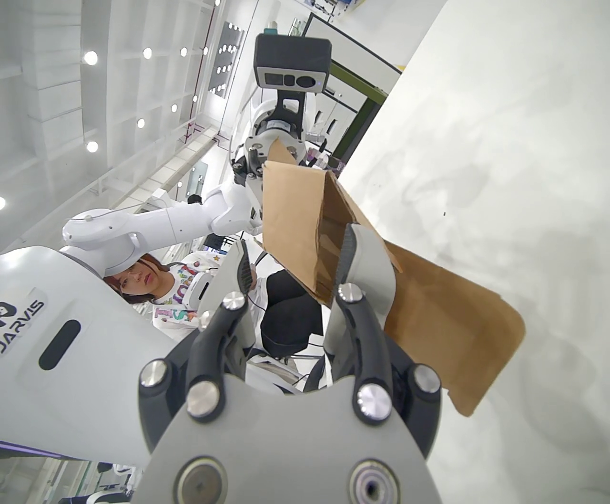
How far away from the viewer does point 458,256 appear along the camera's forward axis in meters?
0.236

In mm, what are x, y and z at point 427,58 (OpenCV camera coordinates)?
(232, -329, 393)

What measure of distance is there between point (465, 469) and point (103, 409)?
17.21 inches

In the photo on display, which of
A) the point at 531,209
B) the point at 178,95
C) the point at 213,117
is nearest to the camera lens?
the point at 531,209

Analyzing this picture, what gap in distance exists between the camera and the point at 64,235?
0.413m

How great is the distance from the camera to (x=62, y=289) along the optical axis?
0.983 feet

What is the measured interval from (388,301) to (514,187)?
213 millimetres

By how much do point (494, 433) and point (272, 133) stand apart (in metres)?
0.347

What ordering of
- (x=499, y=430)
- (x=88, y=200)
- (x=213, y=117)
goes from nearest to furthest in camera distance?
(x=499, y=430)
(x=88, y=200)
(x=213, y=117)

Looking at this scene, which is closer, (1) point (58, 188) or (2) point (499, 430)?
(2) point (499, 430)

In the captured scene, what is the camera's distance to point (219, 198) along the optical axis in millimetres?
545

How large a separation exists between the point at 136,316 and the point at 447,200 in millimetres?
527

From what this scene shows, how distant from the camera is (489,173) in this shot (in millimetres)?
229

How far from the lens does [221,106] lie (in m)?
5.687

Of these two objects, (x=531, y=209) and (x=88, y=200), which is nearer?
(x=531, y=209)

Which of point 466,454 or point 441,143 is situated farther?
point 441,143

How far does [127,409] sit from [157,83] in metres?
6.193

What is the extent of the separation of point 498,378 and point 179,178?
6317 millimetres

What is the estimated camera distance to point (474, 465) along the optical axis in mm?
153

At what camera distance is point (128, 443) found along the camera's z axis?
306 millimetres

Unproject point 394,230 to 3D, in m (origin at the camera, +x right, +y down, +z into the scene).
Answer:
(0.144, -0.012, 0.346)

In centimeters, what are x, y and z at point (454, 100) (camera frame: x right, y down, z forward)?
(21.7, -19.4, 30.4)

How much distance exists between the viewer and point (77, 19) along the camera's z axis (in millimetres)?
2908
